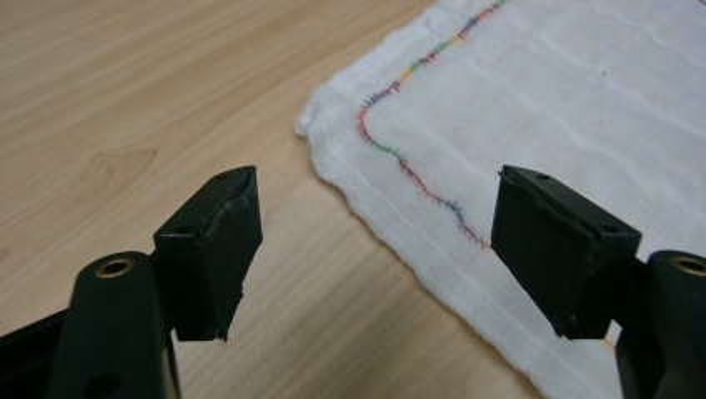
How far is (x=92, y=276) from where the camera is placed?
0.063 meters

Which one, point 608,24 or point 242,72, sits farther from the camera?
point 608,24

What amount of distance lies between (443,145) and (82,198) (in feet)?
0.521

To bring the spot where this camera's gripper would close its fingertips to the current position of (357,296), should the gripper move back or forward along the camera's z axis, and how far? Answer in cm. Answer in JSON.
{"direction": "forward", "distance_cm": 1.9}

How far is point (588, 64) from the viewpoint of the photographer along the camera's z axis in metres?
0.197

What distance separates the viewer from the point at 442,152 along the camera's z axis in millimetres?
165

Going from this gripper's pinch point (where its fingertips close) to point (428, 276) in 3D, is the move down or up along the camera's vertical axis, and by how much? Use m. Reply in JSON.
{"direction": "down", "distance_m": 0.023}

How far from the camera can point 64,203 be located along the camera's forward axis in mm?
149

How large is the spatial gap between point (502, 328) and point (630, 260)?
0.067 meters

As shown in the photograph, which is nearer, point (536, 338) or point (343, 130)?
point (536, 338)

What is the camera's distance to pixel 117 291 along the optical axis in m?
0.060

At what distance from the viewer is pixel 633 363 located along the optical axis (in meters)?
0.064

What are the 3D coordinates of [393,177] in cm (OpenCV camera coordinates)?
(1.9, -0.9, 15.8)

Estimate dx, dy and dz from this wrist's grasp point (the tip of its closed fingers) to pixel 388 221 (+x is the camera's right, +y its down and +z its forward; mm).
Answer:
(4, 3, 34)

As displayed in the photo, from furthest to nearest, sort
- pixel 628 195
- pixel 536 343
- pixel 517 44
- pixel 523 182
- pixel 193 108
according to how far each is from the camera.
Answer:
pixel 517 44 → pixel 193 108 → pixel 628 195 → pixel 536 343 → pixel 523 182

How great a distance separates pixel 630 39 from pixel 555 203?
0.655ft

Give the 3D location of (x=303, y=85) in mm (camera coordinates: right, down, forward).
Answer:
(-24, -58, 185)

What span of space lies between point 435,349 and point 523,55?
16.6cm

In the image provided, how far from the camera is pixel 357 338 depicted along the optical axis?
4.89 inches

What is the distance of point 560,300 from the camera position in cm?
7.6

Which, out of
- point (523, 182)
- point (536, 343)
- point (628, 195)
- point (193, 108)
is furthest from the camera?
point (193, 108)

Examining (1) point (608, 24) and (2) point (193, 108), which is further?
(1) point (608, 24)

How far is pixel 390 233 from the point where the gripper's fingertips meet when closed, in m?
0.033

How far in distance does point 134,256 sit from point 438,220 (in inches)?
4.35

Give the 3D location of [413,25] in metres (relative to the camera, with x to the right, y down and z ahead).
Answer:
(0.037, -0.102, 0.210)

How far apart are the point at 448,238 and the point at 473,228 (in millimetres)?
12

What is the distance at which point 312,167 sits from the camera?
160 mm
